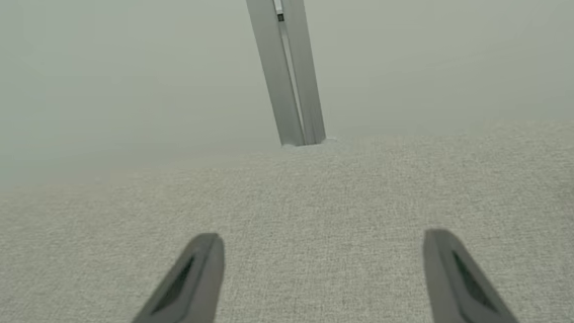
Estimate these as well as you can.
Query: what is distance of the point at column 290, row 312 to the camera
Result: It's 27.1 centimetres away.
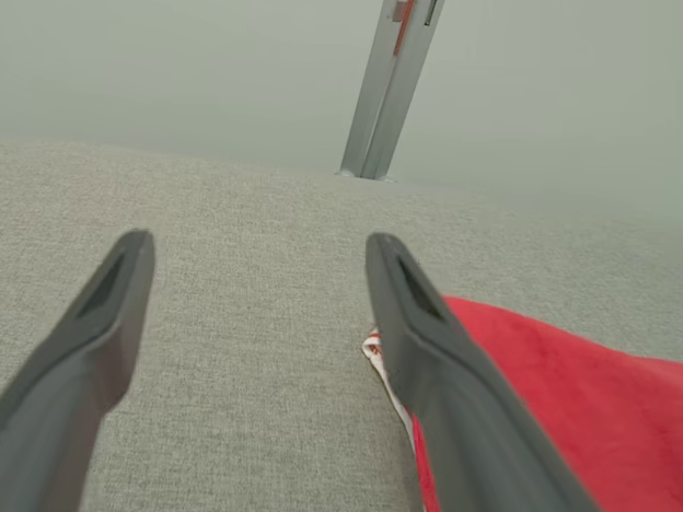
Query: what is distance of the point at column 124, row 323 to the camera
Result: It's 7.9 centimetres away.
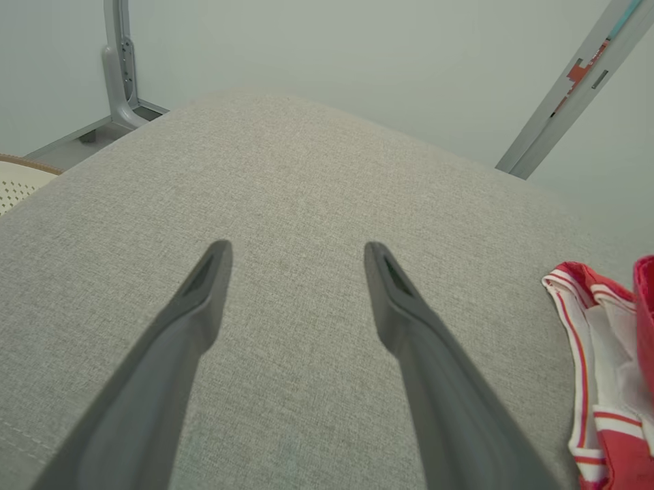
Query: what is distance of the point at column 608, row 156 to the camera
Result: It's 71.1 centimetres away.
